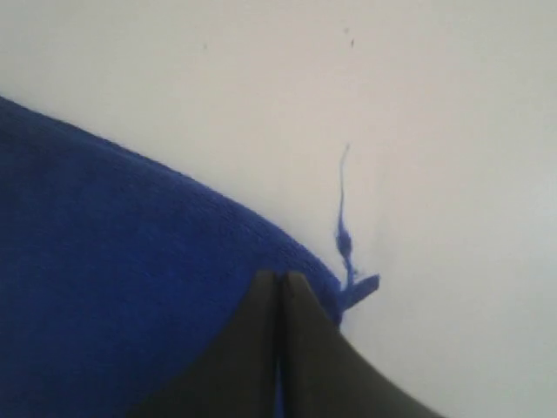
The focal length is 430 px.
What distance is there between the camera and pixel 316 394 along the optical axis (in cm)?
6.4

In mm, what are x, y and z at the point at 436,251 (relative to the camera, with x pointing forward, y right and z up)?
(160, 59, -22)

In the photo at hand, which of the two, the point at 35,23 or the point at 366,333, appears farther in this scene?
the point at 35,23

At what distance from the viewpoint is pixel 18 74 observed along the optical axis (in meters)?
0.189

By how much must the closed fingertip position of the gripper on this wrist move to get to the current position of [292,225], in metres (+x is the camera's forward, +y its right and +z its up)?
(0.046, 0.007, 0.018)

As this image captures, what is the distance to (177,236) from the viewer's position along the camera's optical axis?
0.161m

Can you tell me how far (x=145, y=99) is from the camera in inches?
7.17

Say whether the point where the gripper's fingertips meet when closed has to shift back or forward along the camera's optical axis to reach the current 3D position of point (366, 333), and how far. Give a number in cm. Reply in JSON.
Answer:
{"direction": "forward", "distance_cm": 3.6}

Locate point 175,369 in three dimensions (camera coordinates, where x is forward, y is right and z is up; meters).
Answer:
(0.150, -0.035, -0.062)

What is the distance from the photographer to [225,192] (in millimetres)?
171

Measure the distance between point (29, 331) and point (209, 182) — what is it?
0.276 ft

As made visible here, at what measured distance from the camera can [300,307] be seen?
94mm

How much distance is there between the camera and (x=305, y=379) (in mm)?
69

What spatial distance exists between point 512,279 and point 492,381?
3.6 cm

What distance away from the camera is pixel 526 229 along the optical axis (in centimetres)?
15.9

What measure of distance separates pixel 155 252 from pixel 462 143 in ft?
0.410

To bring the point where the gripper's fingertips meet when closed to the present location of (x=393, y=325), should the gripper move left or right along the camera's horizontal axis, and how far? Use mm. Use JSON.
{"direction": "right", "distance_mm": 43}

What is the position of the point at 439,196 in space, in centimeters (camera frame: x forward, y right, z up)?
(16.4, 6.2, -0.2)

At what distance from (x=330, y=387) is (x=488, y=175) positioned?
127mm

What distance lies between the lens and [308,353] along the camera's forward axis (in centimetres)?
7.7

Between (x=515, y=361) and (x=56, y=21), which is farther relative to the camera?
(x=56, y=21)

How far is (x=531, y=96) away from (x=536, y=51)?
2.0 cm

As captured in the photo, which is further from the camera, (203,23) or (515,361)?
(203,23)

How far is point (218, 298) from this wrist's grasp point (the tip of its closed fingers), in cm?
4.1

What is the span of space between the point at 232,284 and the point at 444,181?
89mm
